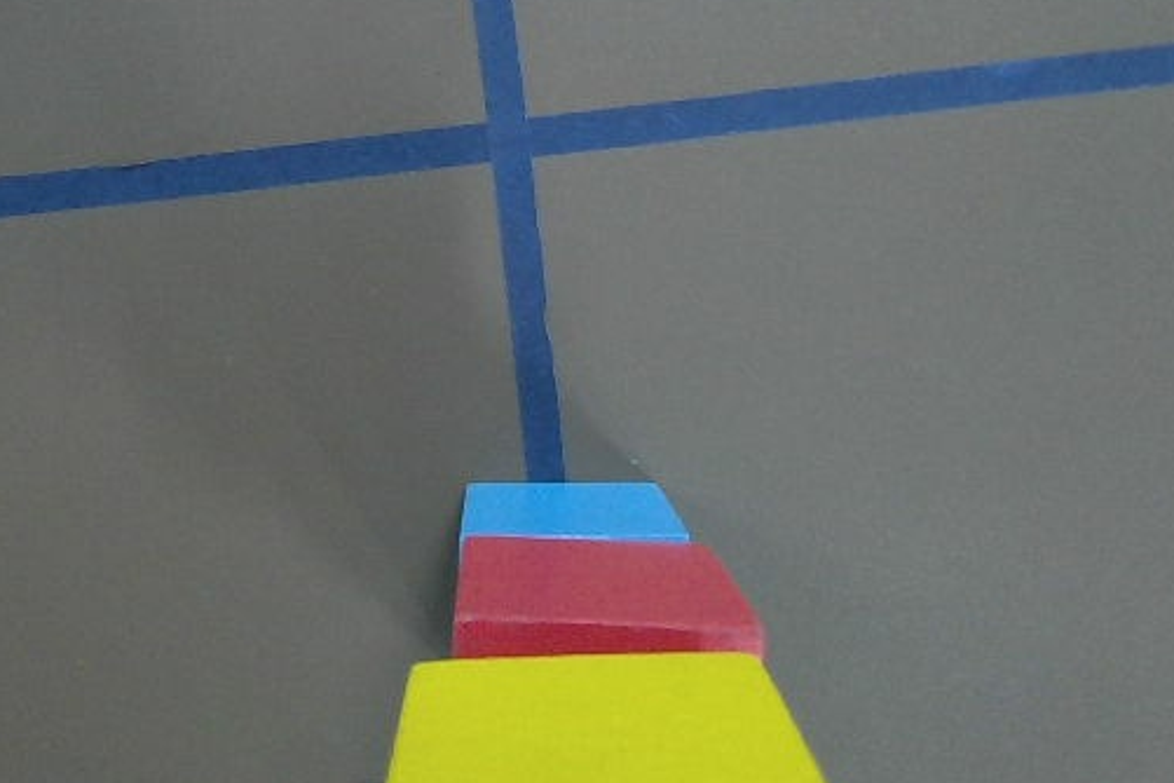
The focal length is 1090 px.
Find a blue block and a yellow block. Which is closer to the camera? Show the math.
Blue block: at (612, 509), depth ≈ 24.7 cm
Yellow block: at (647, 727), depth ≈ 14.7 cm
Compare the depths: 14.7 < 24.7
Answer: yellow block
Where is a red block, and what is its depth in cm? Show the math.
Location: (533, 596)
Edges: (458, 596), (744, 598)
Span in the image = √((744 − 458)² + (598 − 596)²) = 286 px
True span ≈ 5.2 cm
Depth = focal length × true span ÷ span in the image = 1090 × 5.2 ÷ 286 = 19.8 cm
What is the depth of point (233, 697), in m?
0.272
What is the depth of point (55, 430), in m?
0.270
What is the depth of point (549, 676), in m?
0.159
